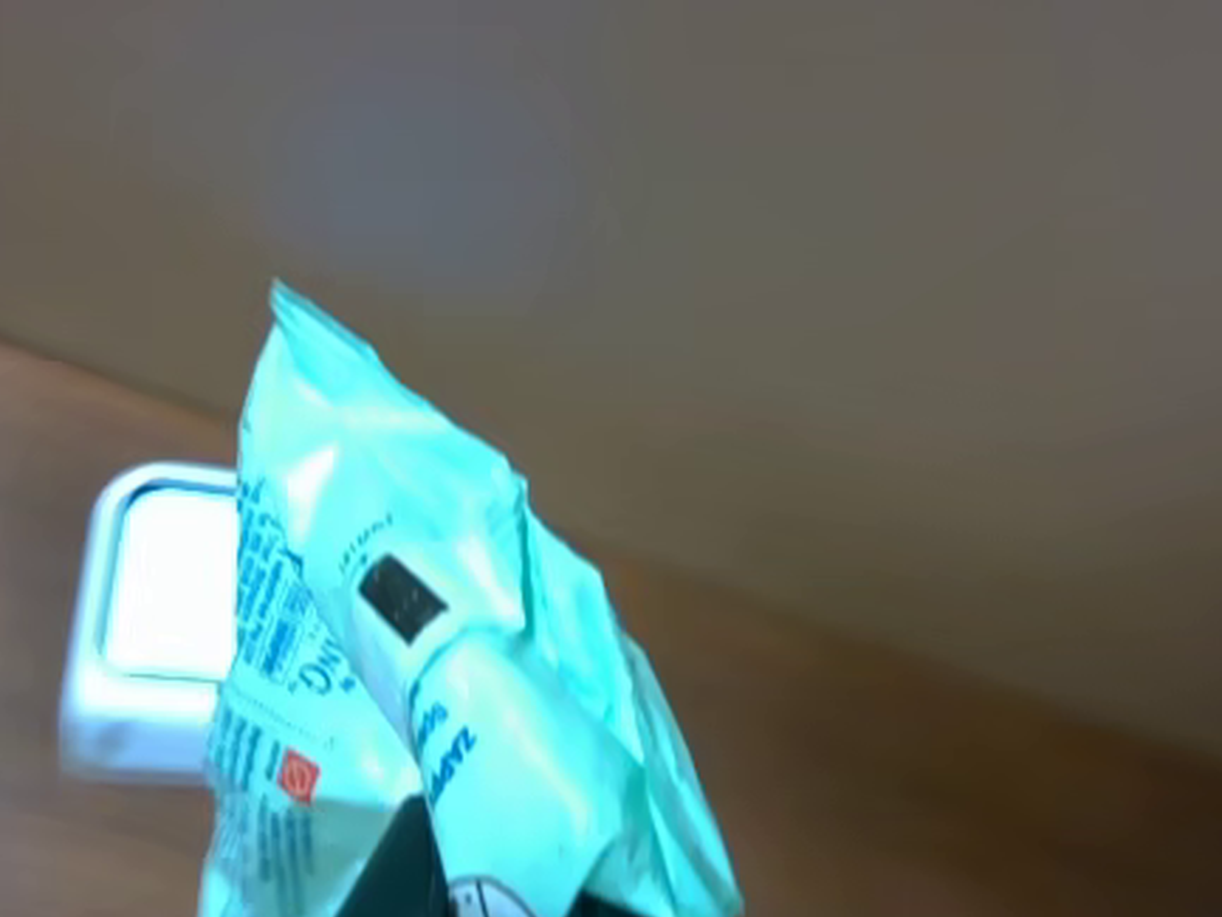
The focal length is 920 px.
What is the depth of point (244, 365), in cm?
48.6
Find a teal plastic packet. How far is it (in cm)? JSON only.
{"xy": [430, 608], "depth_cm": 8.6}
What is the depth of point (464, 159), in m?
0.359
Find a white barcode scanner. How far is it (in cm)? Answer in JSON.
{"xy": [142, 644], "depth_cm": 38.0}
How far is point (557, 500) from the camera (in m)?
0.537
